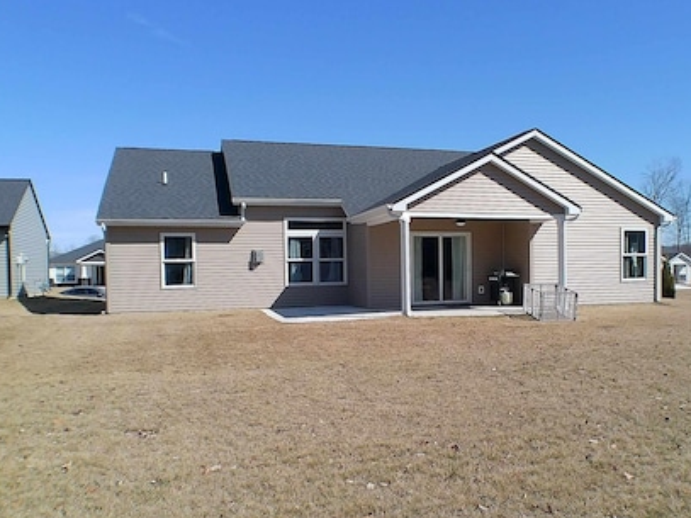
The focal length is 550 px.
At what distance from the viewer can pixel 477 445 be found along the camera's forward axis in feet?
16.3

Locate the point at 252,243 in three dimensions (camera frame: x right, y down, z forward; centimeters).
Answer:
(-302, -46, 1831)

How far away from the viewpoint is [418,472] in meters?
4.41

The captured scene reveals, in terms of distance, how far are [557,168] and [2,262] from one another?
84.1 ft

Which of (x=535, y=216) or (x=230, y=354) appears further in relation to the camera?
(x=535, y=216)

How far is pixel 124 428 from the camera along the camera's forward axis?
230 inches

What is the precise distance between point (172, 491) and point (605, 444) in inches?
151

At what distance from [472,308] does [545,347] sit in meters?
6.69

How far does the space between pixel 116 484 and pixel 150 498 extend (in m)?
0.45

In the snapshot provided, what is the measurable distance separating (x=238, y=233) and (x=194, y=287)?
224cm

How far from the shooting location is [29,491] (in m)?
4.34

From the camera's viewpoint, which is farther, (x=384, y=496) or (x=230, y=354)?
(x=230, y=354)

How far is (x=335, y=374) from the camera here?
803 centimetres

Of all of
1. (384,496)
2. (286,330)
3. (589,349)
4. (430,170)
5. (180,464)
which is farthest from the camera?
(430,170)

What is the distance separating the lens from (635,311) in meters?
15.9

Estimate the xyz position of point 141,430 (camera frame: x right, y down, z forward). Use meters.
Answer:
(-2.11, 1.79, 5.77)

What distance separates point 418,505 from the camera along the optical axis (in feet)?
12.7

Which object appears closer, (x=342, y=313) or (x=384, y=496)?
(x=384, y=496)

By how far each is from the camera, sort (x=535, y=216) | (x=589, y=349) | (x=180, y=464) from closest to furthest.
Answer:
1. (x=180, y=464)
2. (x=589, y=349)
3. (x=535, y=216)

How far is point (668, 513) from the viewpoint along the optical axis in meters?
3.56

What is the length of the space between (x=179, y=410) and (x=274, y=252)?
12.2m

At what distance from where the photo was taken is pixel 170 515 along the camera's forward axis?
3868mm

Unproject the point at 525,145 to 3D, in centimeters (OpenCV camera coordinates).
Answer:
(603, -377, 1814)
